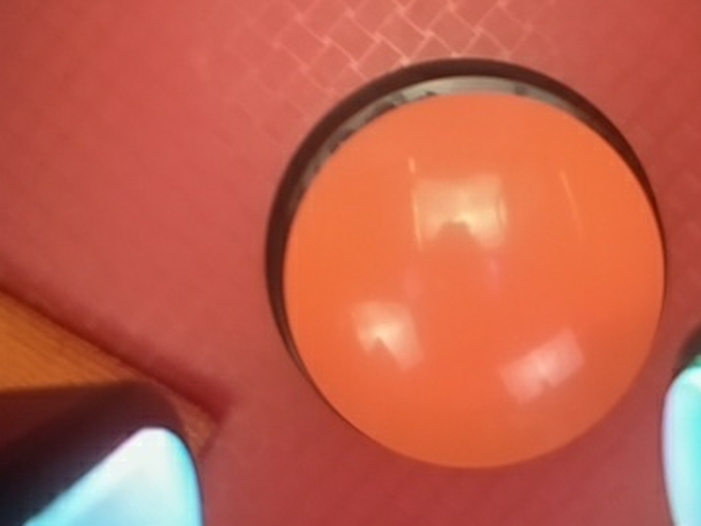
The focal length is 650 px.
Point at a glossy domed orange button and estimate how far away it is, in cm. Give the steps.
Pixel: (472, 299)
Edges: (286, 235), (657, 318)
Size in pixels = sqrt((657 - 286)^2 + (318 - 235)^2) = 380 px
Actual size ≈ 7.1 cm
Depth = focal length * actual size / size in pixels = 650 * 7.1 / 380 = 12.1 cm
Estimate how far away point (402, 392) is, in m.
0.118
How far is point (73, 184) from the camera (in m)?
0.147
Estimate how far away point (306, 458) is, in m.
0.153
